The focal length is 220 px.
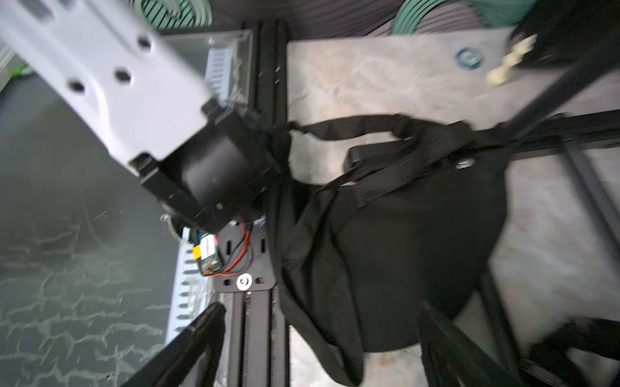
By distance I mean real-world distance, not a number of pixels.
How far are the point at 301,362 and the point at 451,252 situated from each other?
0.637 feet

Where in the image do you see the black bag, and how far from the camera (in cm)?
[402, 250], 24.1 cm

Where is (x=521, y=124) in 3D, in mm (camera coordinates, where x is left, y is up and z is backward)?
(-246, 74, -259)

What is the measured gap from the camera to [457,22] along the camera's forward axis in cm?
39.4

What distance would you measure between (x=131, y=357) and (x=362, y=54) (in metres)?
0.491

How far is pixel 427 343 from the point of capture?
3.53 inches

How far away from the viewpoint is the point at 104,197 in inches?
11.14

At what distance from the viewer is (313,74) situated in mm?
359

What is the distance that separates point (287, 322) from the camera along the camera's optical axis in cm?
22.9

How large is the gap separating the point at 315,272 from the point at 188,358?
6.86 inches

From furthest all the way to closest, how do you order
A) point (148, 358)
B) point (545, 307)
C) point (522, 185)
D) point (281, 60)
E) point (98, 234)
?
point (281, 60) → point (522, 185) → point (98, 234) → point (545, 307) → point (148, 358)

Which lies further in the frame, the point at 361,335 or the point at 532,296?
the point at 532,296

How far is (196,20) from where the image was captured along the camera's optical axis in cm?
37.0

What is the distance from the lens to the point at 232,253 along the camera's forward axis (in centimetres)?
25.1

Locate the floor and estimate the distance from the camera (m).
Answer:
(368, 73), 0.359 m

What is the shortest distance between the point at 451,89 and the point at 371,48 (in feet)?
0.482

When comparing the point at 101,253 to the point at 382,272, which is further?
the point at 101,253

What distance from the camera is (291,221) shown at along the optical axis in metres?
0.250

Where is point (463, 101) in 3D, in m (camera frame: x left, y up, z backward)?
(-0.229, 0.131, -0.337)
